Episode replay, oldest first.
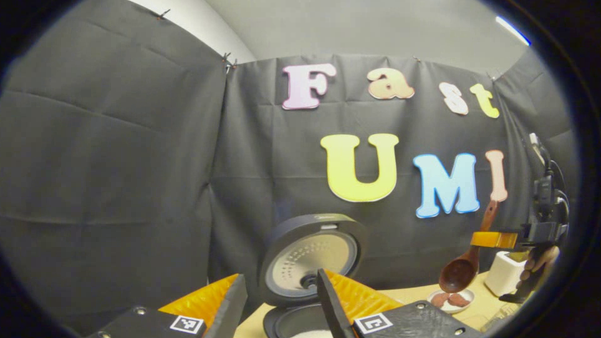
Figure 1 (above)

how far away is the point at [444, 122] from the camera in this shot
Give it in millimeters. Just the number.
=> 820
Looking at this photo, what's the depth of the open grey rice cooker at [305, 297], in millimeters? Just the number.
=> 349
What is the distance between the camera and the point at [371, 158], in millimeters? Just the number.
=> 839
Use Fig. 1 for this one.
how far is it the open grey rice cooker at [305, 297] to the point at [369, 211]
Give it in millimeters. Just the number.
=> 528
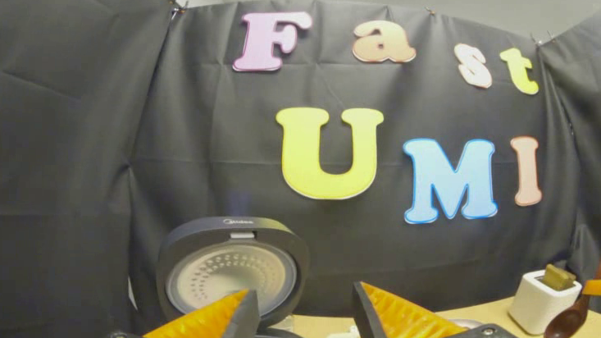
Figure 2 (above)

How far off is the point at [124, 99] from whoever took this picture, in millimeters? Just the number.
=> 767
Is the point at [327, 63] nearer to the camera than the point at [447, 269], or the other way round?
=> point at [447, 269]
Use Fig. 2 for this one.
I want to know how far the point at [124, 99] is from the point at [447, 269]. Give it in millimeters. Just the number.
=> 1335
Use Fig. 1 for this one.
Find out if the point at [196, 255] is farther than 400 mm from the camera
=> Yes.
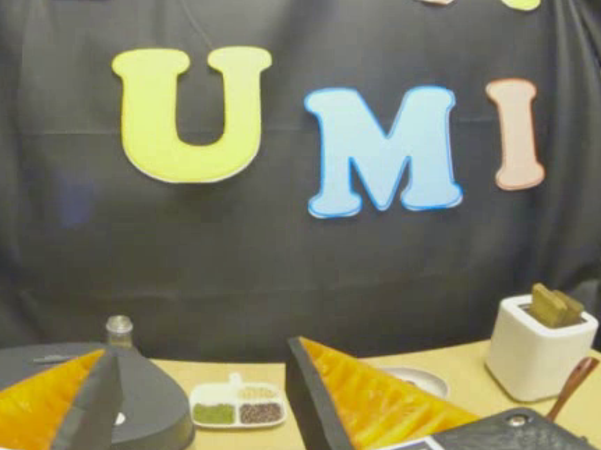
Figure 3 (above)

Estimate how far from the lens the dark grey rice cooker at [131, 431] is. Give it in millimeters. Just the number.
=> 314
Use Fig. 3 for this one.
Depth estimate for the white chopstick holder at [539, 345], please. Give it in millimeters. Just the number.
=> 613
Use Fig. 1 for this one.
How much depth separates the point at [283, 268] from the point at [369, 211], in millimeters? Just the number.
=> 448
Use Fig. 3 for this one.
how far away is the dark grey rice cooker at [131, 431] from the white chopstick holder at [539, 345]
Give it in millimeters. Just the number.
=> 586
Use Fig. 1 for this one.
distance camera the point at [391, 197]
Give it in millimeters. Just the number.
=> 787
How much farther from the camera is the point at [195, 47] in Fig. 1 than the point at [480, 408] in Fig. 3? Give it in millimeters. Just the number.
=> 147
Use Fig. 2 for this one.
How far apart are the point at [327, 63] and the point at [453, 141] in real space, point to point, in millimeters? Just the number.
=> 572
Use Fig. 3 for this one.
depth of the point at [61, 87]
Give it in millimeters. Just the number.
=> 834
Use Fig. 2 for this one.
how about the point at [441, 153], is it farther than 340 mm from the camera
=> Yes.
